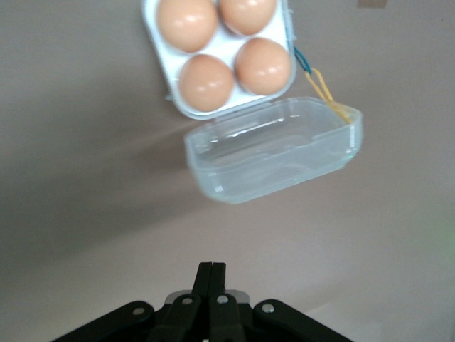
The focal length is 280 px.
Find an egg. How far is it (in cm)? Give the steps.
Position in the image: (187, 23)
Endpoints: (158, 26), (217, 26)
Apparent span = 217 - 158 = 59 px
Actual span ~ 3.9 cm
Depth = focal length * actual span / apparent span = 280 * 3.9 / 59 = 18.5 cm
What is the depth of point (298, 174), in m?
0.156
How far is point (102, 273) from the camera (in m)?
0.313
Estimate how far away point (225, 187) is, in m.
0.150
